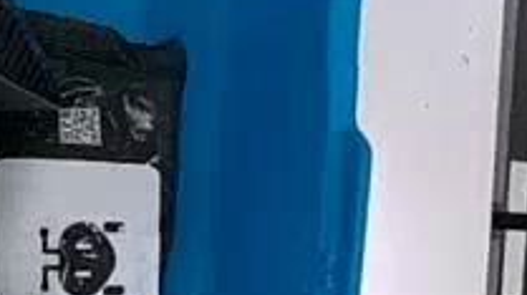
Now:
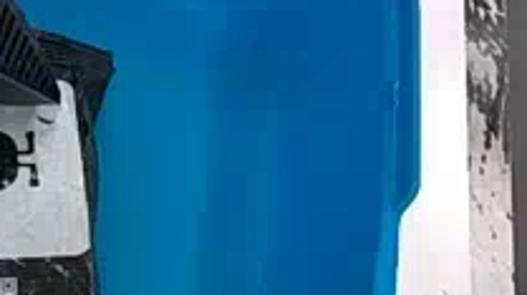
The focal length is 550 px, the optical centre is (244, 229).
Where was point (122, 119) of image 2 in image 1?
out of view
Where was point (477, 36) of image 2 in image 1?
out of view
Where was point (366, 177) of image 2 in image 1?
out of view
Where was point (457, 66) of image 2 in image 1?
out of view
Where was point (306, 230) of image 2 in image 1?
out of view
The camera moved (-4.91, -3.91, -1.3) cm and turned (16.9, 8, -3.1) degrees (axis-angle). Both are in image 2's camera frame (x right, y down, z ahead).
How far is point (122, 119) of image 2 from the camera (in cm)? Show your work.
Same point in image 1: out of view, so can't triangulate
Depth by eye ≈ 23.2 cm
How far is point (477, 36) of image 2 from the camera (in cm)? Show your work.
Same point in image 1: out of view, so can't triangulate
Depth by eye ≈ 209.6 cm
